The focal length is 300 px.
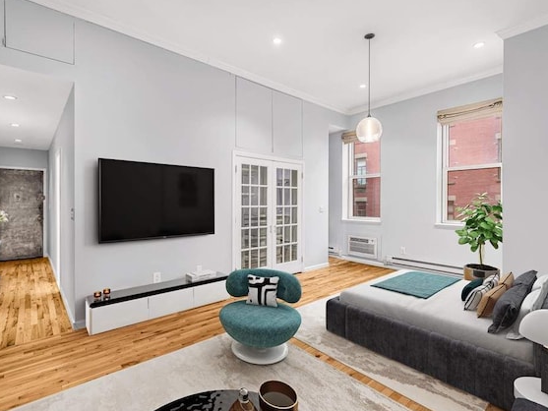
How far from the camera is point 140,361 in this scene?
2.44 meters

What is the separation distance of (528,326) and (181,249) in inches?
133

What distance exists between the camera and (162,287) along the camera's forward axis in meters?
3.42

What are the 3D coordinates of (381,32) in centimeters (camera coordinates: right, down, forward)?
(124, -200, 343)

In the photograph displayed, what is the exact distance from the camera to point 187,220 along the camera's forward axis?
382 cm

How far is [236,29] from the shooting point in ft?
11.0

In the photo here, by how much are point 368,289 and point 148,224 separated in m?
2.52

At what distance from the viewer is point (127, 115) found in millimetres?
3320

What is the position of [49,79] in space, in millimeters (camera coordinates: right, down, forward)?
(-2195, -1239, 2898)

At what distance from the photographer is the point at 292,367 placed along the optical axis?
92.4 inches

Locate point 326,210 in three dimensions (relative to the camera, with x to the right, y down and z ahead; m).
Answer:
(1.02, 0.10, 5.81)

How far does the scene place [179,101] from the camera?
3.76 meters

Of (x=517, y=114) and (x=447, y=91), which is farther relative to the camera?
(x=447, y=91)

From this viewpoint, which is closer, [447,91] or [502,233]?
[502,233]

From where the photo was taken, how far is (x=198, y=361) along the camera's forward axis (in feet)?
7.95

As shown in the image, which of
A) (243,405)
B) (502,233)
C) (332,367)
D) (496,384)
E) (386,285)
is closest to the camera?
(243,405)

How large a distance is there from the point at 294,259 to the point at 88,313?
3226 mm

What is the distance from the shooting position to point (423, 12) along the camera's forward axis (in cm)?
306

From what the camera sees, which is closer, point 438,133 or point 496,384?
point 496,384

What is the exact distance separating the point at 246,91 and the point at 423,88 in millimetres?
3064

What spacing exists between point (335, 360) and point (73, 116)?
343 cm

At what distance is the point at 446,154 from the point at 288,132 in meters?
2.69

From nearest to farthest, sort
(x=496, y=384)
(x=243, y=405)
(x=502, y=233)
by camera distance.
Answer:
(x=243, y=405) → (x=496, y=384) → (x=502, y=233)
